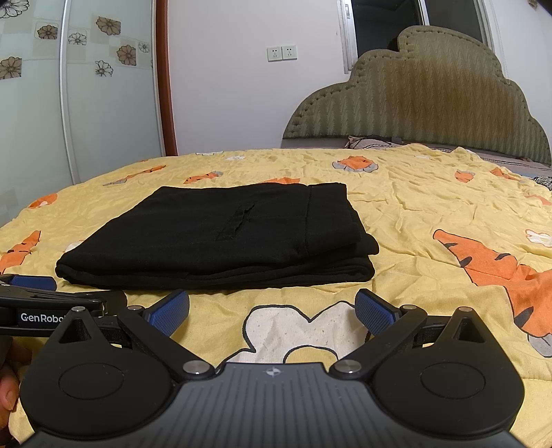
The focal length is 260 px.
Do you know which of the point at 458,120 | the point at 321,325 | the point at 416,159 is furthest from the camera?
the point at 458,120

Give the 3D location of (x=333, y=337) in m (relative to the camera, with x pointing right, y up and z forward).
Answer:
(0.033, -0.061, 0.139)

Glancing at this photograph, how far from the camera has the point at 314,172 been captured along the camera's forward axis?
52.7 cm

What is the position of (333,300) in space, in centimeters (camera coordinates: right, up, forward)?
(3.8, -4.5, 16.7)

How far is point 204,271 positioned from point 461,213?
331 mm

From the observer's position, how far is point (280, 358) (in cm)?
12.9

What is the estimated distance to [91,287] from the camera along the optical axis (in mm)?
179

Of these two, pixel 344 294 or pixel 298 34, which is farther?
pixel 298 34

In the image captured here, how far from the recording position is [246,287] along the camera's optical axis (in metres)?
0.184

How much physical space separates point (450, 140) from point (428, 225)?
144.0 centimetres

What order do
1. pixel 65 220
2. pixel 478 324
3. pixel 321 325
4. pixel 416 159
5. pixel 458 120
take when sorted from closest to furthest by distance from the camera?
pixel 478 324
pixel 321 325
pixel 65 220
pixel 416 159
pixel 458 120

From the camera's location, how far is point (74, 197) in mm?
534

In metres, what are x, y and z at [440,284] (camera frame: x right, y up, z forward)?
(0.124, -0.038, 0.164)

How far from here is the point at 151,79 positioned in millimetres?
1349

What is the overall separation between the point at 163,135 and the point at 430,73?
68.92 inches

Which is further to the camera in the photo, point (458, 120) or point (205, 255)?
point (458, 120)

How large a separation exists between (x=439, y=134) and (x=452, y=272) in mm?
1491

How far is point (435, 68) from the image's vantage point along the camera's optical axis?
3.505ft

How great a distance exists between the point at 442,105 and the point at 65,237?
1.747 meters

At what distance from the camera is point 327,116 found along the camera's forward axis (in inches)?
52.75

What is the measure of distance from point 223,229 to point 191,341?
0.108 metres

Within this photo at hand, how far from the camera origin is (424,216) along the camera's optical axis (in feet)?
0.936

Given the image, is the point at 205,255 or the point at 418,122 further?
the point at 418,122
